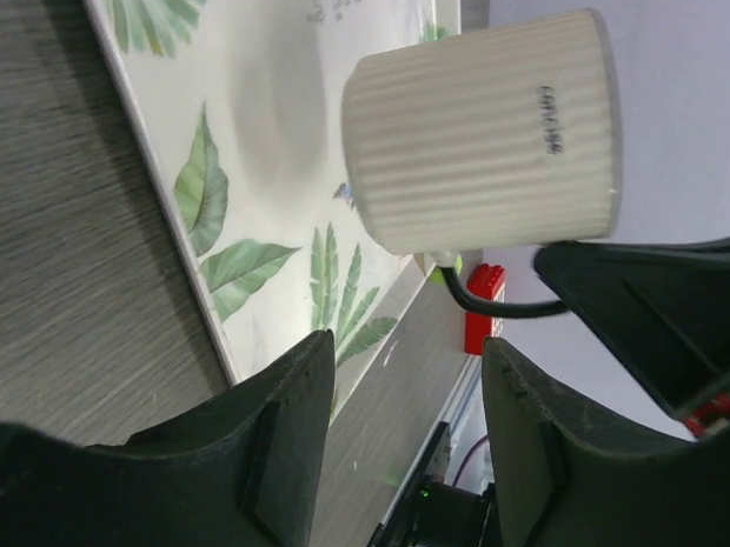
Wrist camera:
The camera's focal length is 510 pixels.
**Question:** Judge whether the point at (387, 286) lies more than 10 inches away from the camera. (yes/no)
**Answer:** yes

**Question:** Checking: how far is the point at (240, 44) from my camera right now in inches? No need to be exact. Just the number.
**Answer:** 8

**Question:** Who's farther from the camera here, the point at (323, 164) or the point at (557, 259)?
**Answer:** point at (323, 164)

**Question:** Please verify whether the lens is less than 20 inches from the point at (227, 38). (yes/no)
**Answer:** yes

**Question:** Taking depth into account, what's the distance between the point at (557, 259) and the point at (227, 38) in inches? No need to be exact. Just the number.
**Answer:** 6

**Question:** Depth estimate for the point at (318, 33), please. In inches, please. No need to be exact. Just the number.
**Answer:** 10

**Question:** Depth to the point at (234, 504), please. In inches, please. No need to be exact. Just the number.
**Answer:** 3

